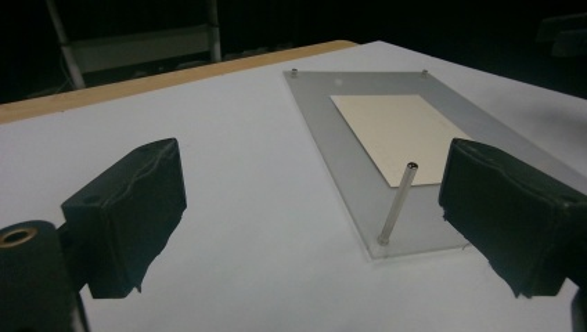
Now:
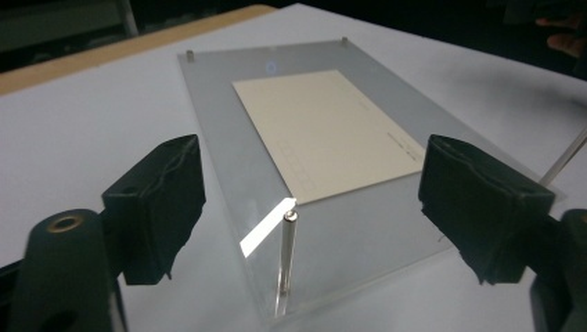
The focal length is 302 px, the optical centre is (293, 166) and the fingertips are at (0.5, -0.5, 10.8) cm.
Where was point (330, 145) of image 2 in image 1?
[416, 150]
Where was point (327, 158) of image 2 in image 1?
[414, 158]
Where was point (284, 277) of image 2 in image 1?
[388, 230]
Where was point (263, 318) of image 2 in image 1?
[367, 257]
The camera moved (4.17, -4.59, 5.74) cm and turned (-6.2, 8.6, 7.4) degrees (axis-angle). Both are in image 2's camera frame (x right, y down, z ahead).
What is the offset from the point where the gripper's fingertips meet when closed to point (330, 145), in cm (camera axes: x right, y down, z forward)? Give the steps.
In image 1: (416, 150)
Lens distortion: small
Without the rotation = (416, 150) rotated by (6.2, -8.6, -7.4) degrees = (362, 106)
Parallax in y = 106 - 145 = -39 px
Pixels from centre = 106 - 166 = -60 px
Depth = (focal length × move down - pixels from centre × move ahead) / parallax = (302 × (-4.59) - (-60) × 5.74) / (-39) = (-1386.18 - (-344.4)) / (-39) = -1041.78 / (-39) = 26.7 cm
Right of the camera = (x - centre x) × depth / focal length = (330 - 293) × 26.7 / 302 = 3.3 cm
Down from the camera = (y - centre y) × depth / focal length = (145 - 166) × 26.7 / 302 = -1.9 cm
Offset = (right, down, depth) - fingertips = (3.3, -1.9, 26.7) - (0.5, -0.5, 10.8) = (2.8, -1.4, 15.9) cm
Between the fingers? no
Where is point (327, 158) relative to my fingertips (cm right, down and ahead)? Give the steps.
In image 1: (414, 158)
Lens distortion: small
Without the rotation = (414, 158) rotated by (6.2, -8.6, -7.4) degrees = (361, 114)
Parallax in y = 114 - 158 = -44 px
Pixels from centre = 114 - 166 = -52 px
Depth = (focal length × move down - pixels from centre × move ahead) / parallax = (302 × (-4.59) - (-52) × 5.74) / (-44) = (-1386.18 - (-298.48)) / (-44) = -1087.7 / (-44) = 24.7 cm
Right of the camera = (x - centre x) × depth / focal length = (327 - 293) × 24.7 / 302 = 2.8 cm
Down from the camera = (y - centre y) × depth / focal length = (158 - 166) × 24.7 / 302 = -0.7 cm
Offset = (right, down, depth) - fingertips = (2.8, -0.7, 24.7) - (0.5, -0.5, 10.8) = (2.3, -0.2, 13.9) cm
Between the fingers? no
